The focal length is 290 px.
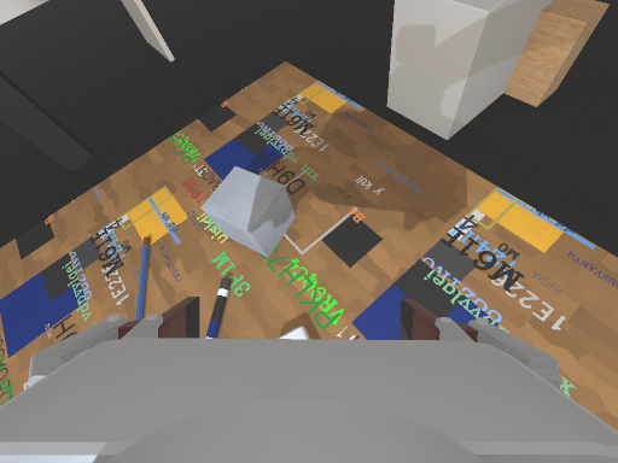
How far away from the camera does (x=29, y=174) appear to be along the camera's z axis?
168.2cm

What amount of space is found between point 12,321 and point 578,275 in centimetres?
59.0

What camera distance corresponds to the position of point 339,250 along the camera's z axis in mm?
310

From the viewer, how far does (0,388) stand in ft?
0.98

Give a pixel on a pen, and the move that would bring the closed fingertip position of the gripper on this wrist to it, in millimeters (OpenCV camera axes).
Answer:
(219, 309), offset (-85, 30, 134)

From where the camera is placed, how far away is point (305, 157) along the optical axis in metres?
0.38

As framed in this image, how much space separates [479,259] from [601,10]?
1377 millimetres

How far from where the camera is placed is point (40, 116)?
1383 millimetres

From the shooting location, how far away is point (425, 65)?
3.696 feet

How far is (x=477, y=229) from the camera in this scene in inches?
11.60

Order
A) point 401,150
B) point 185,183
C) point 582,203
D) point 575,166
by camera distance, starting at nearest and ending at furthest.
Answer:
point 401,150 < point 185,183 < point 582,203 < point 575,166

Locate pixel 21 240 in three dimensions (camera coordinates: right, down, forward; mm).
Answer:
(-392, 12, 397)

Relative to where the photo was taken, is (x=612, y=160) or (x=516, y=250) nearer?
(x=516, y=250)

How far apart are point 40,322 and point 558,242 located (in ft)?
1.80

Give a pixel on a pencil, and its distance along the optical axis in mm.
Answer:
(143,279), 327 mm

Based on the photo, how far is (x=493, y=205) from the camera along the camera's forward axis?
0.998 feet

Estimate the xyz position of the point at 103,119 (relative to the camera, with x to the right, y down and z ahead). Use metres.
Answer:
(-1.283, -0.696, 1.819)

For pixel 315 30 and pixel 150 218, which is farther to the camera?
pixel 315 30

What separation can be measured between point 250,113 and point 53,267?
1.084 feet

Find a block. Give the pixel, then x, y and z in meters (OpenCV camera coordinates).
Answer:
[251, 210], at (-0.055, -0.020, 0.278)
